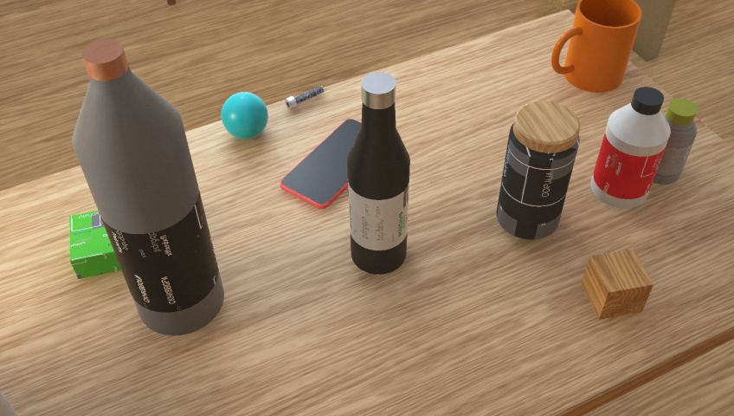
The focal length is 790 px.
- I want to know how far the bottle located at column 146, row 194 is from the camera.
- 63.3 cm
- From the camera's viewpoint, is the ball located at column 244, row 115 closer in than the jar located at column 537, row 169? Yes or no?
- No
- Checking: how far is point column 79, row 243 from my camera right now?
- 81.9 cm
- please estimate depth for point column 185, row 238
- 69.2 cm
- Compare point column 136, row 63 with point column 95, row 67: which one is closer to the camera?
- Point column 95, row 67
